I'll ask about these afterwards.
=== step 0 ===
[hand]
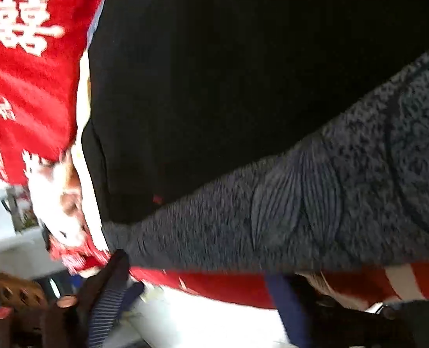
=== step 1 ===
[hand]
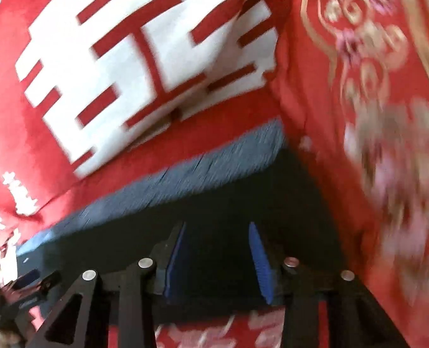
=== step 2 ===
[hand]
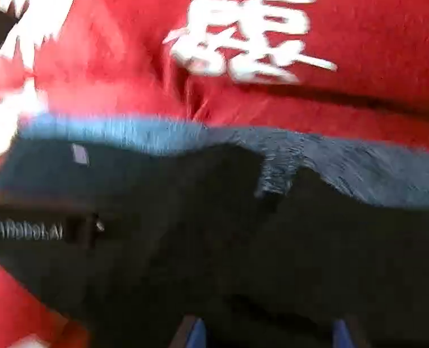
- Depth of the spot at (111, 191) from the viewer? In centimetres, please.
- approximately 29.0 cm
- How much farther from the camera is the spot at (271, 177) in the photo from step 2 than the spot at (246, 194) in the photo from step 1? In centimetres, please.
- 8.0 cm
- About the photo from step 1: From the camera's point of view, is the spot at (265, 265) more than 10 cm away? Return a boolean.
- false
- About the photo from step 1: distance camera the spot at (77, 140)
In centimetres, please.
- approximately 23.4 cm
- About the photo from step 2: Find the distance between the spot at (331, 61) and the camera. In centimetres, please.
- approximately 27.4 cm
